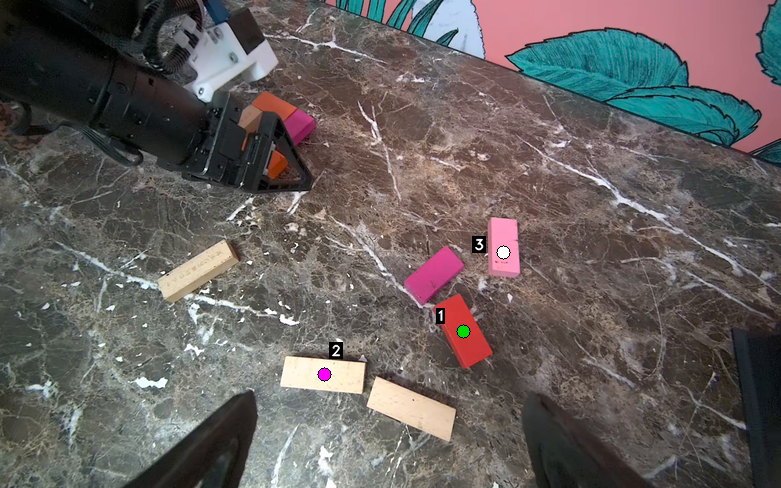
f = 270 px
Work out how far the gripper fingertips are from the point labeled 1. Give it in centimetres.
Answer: 18.5
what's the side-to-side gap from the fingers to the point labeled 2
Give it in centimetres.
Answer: left by 5.9
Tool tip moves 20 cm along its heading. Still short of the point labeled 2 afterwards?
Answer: No.
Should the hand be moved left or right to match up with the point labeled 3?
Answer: right
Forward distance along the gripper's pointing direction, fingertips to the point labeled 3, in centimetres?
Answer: 20.1
